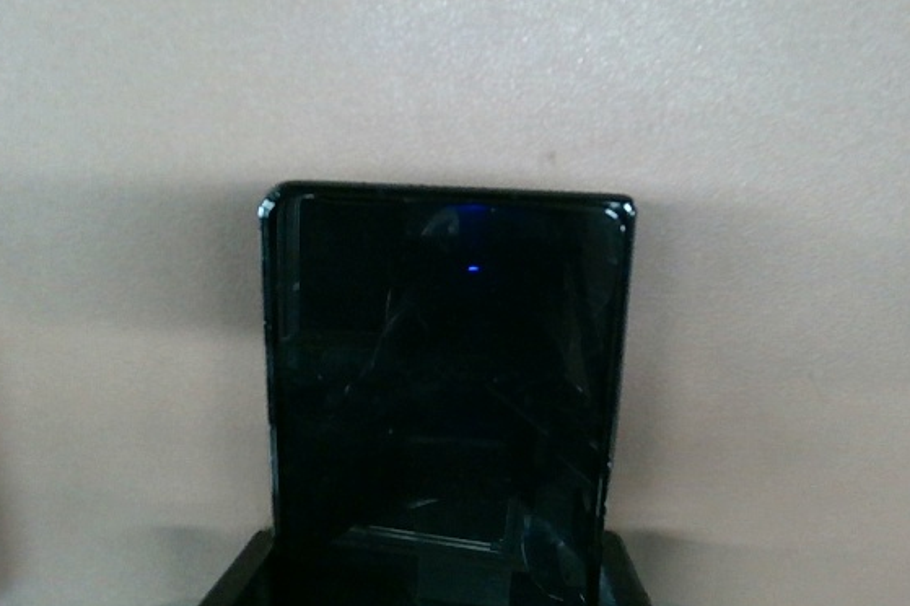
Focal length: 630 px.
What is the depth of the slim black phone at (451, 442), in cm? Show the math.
Actual size ≈ 6.7 cm
Edges: (272, 442), (611, 442)
Size in the image = 611 - 272 = 339 px
Depth = focal length × actual size / size in the image = 630 × 6.7 / 339 = 12.5 cm
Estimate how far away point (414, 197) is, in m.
0.11
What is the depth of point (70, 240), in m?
0.13
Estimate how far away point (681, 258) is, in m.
0.13
